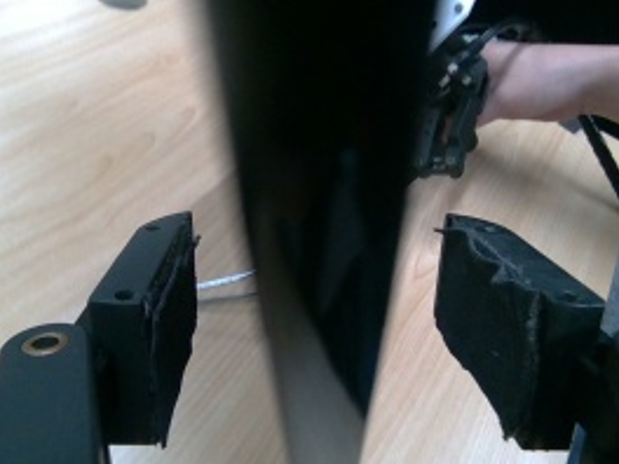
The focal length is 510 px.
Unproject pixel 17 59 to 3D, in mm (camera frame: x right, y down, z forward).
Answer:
(-237, -140, 396)

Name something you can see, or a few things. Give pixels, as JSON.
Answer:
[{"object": "board", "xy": [322, 200]}]

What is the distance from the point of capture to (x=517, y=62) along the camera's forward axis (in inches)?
15.54

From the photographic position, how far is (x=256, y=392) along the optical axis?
0.275 m

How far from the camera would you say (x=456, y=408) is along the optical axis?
0.305 m

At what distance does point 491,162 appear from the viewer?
48.5cm

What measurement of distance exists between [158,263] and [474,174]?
0.423 meters

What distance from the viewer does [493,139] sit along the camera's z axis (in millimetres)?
513

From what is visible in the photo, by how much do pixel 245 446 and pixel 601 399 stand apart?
0.215 meters

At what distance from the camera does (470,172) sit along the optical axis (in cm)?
46.6

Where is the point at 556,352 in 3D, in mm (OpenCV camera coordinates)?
(36, 18, 76)

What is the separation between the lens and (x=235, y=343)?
0.952 feet

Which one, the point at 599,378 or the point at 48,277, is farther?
the point at 48,277

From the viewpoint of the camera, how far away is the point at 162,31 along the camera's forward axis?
481 millimetres

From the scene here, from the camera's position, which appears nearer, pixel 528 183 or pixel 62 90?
pixel 62 90

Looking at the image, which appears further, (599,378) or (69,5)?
(69,5)

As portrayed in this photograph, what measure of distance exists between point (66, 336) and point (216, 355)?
221 mm

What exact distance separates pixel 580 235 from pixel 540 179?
0.066 m
